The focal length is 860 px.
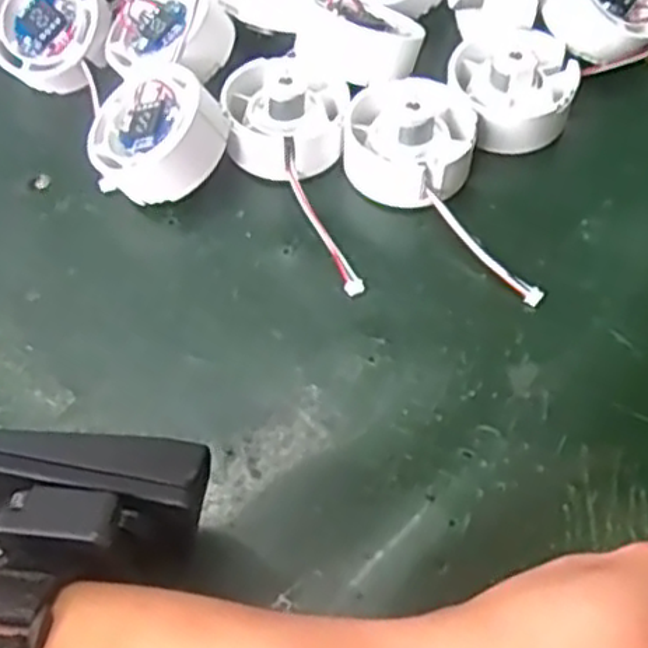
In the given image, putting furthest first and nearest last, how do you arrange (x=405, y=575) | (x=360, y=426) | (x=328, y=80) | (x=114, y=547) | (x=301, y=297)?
(x=328, y=80)
(x=301, y=297)
(x=360, y=426)
(x=405, y=575)
(x=114, y=547)

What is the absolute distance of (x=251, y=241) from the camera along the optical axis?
0.356 m

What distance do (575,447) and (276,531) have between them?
0.105 meters

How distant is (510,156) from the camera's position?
1.251 feet

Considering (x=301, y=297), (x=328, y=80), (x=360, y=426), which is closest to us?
(x=360, y=426)

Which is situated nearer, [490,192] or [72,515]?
[72,515]

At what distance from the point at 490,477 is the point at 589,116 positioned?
0.192 m

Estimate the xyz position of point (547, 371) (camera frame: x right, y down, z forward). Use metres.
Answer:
(0.080, 0.017, 0.314)

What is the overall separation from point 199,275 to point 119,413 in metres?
0.066

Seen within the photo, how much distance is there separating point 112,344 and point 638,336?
0.644ft

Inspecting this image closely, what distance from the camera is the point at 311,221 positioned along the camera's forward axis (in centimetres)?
35.6

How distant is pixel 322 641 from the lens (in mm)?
199

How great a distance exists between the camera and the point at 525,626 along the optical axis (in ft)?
0.649

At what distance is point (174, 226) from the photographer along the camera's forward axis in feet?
1.171

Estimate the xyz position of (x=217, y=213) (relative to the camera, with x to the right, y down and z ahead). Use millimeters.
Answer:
(-45, -47, 363)

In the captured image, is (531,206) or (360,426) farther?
(531,206)

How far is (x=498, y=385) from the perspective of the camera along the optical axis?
0.314m

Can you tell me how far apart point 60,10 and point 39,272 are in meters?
0.126

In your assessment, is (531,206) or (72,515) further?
(531,206)

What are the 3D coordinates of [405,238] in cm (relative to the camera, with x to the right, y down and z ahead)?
(3.3, -3.5, 35.6)

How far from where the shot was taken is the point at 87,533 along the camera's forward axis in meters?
0.223

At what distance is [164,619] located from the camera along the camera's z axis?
0.206 meters

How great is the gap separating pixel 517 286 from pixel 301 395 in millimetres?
96
